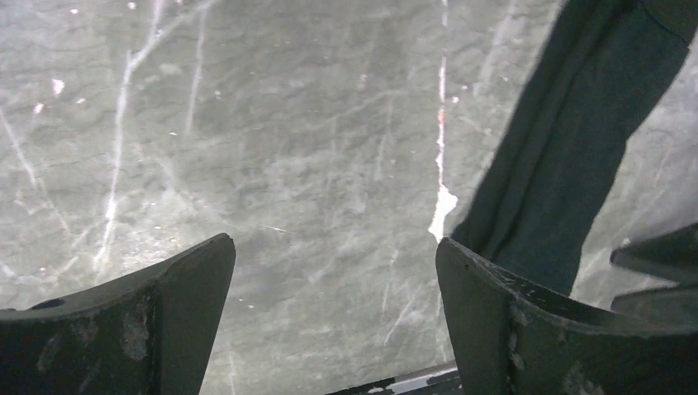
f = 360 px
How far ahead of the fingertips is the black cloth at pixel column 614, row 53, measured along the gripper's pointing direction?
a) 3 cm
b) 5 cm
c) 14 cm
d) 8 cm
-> c) 14 cm
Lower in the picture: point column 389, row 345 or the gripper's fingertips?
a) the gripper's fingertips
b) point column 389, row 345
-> b) point column 389, row 345
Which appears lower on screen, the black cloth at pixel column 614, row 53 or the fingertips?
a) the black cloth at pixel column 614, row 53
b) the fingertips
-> b) the fingertips
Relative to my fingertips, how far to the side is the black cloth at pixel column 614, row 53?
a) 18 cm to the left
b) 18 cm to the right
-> b) 18 cm to the right
